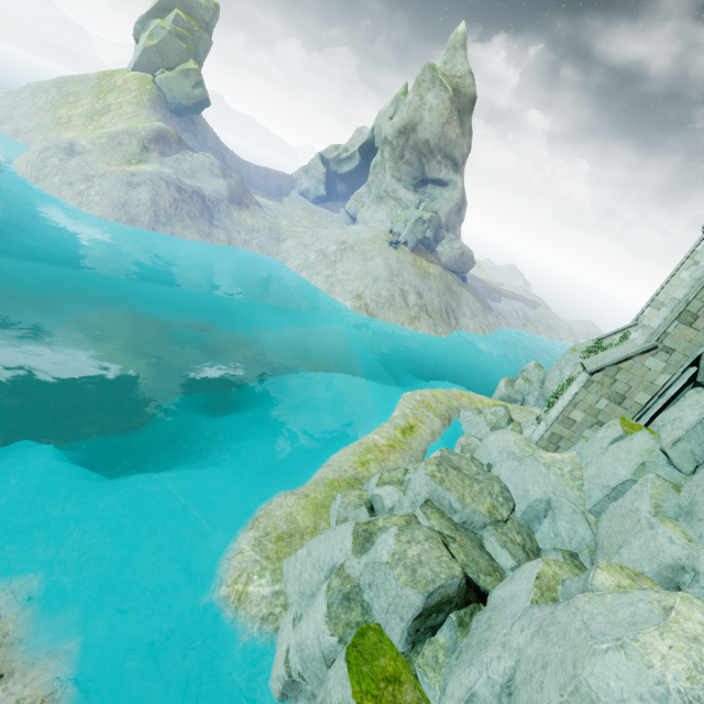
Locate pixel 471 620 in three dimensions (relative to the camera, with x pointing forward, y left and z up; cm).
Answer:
(855, -290, -654)

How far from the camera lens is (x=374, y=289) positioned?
3812cm

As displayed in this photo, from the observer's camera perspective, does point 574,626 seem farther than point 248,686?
No

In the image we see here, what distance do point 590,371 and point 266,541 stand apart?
12.8 m

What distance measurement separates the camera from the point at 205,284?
33156mm

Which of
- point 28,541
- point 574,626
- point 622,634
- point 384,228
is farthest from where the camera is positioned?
point 384,228

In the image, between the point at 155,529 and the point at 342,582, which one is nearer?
the point at 342,582

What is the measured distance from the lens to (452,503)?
1091 cm

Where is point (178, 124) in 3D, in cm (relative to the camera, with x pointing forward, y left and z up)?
(5162, 2541, 3331)

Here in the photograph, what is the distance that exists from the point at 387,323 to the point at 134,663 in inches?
1248

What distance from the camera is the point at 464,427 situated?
24031mm

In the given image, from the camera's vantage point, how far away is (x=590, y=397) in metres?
12.8

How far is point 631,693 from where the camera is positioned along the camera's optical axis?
4.75 m

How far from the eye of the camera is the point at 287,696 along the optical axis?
9.03 metres

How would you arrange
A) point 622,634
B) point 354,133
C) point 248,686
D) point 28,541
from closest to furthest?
point 622,634, point 248,686, point 28,541, point 354,133

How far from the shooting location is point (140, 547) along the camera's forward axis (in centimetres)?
1107

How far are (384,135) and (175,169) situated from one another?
88.7 ft

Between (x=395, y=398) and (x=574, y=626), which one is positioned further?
(x=395, y=398)

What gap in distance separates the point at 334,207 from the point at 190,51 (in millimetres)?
30043

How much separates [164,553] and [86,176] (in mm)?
37133

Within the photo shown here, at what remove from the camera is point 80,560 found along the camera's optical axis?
10.2 metres

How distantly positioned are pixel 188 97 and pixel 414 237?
39882 mm

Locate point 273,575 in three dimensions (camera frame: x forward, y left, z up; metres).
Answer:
(11.13, 2.49, -7.08)
